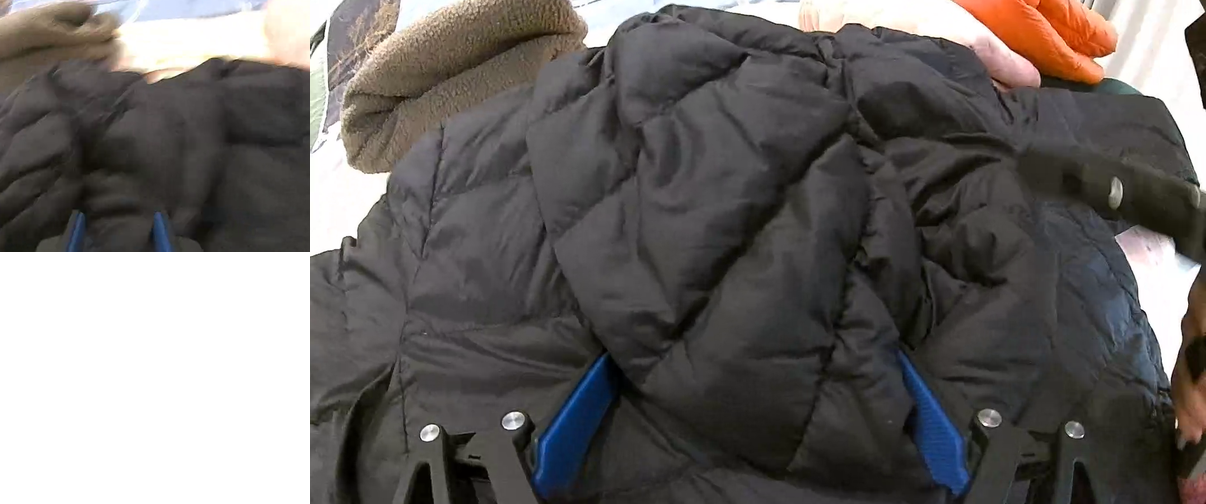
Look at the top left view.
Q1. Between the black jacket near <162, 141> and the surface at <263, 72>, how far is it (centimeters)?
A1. Roughly 12.0 centimeters.

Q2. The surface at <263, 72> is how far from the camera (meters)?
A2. It's roughly 0.230 meters from the lens.

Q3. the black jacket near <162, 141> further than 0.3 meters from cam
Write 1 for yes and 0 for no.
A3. 0

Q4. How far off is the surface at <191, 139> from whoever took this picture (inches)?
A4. It's 7.6 inches away.

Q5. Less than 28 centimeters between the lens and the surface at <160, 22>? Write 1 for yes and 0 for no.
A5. 0

